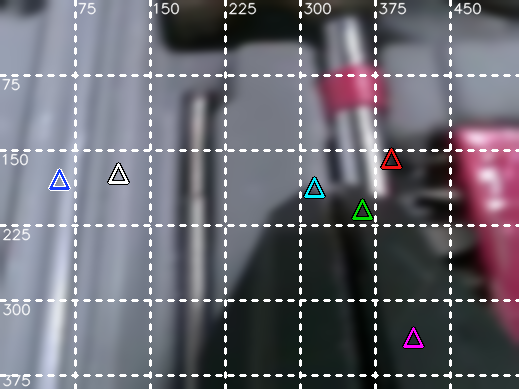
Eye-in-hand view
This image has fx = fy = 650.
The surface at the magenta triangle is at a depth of 2.5 inches.
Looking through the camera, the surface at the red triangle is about 4.4 inches away.
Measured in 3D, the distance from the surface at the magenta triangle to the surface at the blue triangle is 2.4 inches.
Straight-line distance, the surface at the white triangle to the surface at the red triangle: 1.8 inches.
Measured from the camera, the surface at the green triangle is 3.5 inches away.
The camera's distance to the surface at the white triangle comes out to 4.1 inches.
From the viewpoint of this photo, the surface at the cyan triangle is 4.0 inches away.
